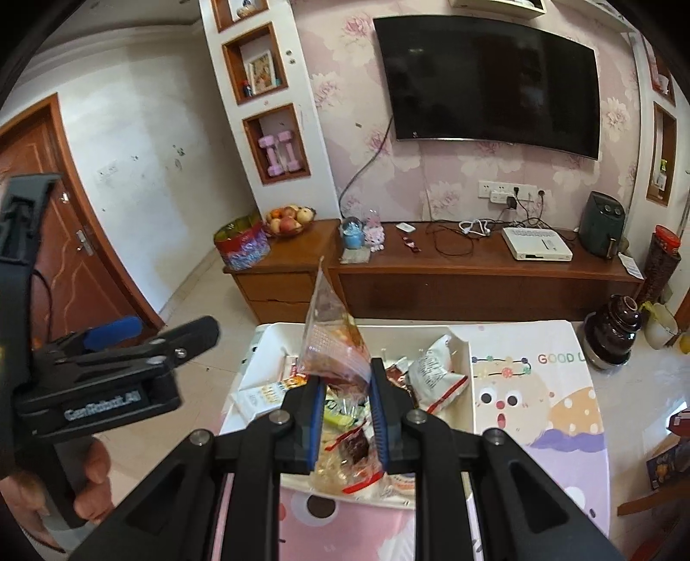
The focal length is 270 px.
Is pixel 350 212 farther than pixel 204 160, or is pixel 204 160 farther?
pixel 204 160

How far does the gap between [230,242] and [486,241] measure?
1157 millimetres

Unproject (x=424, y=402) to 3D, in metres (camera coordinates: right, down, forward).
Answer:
(0.106, 0.143, 0.329)

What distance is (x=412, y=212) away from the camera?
1.319m

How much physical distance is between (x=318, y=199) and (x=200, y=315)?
120.5cm

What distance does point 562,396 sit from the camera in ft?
0.964

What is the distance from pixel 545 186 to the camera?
984 mm

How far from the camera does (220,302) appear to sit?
5.860ft

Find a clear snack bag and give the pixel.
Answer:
(332, 341)

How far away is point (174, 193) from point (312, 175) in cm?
144.1

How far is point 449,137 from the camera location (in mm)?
945

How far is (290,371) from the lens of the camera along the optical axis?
428 mm

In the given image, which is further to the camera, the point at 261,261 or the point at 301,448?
the point at 261,261

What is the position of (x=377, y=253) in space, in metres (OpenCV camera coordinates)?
(0.147, -0.200, 1.197)

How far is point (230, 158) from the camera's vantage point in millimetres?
2325

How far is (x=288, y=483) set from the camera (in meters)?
0.288

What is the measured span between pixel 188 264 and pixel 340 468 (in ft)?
7.484

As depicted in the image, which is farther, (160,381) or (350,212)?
(350,212)
